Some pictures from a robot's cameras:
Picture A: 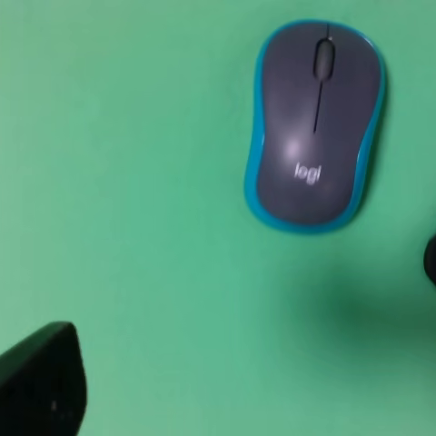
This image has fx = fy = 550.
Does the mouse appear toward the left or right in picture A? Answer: right
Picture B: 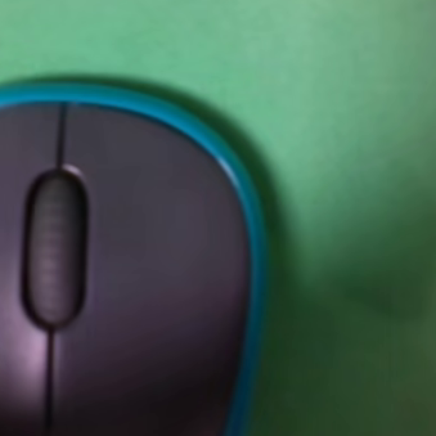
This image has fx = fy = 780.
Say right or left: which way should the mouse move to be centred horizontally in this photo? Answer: right
